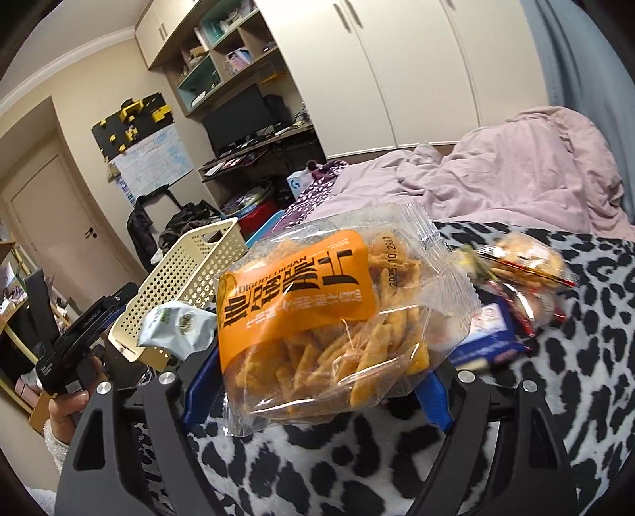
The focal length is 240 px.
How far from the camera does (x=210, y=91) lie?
62.82 inches

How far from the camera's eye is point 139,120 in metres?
1.511

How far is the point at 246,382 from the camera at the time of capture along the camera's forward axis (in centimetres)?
7.2

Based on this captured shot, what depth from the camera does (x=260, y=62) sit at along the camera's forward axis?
1297 mm

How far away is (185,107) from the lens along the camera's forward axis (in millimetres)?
1828

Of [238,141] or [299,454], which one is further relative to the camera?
[238,141]

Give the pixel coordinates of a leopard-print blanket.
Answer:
[556, 397]

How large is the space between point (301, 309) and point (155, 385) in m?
0.061

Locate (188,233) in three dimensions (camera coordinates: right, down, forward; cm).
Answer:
(-28.1, -6.1, 48.1)

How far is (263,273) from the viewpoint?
0.318 feet

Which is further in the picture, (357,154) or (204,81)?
(204,81)

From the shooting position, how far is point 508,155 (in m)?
0.502

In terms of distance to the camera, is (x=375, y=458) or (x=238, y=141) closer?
(x=375, y=458)

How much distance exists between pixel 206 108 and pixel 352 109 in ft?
6.082

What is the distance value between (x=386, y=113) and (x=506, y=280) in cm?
115.9

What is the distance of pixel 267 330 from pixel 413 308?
0.160 ft

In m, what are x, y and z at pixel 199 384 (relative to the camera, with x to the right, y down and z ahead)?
(-0.042, 0.044, 0.072)

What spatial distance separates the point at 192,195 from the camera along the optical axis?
2127 millimetres
